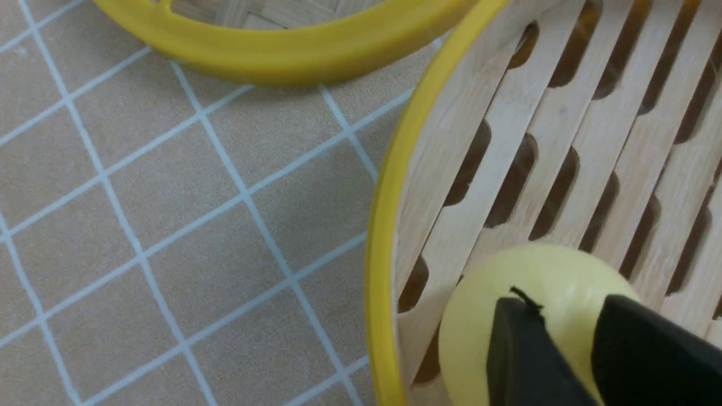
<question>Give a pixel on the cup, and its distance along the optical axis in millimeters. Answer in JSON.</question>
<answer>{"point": null, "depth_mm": null}</answer>
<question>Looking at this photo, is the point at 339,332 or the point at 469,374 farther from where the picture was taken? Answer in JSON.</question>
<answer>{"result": "point at 339,332"}</answer>
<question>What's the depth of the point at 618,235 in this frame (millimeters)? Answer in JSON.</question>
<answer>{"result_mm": 155}</answer>
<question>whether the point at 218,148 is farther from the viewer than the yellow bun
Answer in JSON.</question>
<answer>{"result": true}</answer>
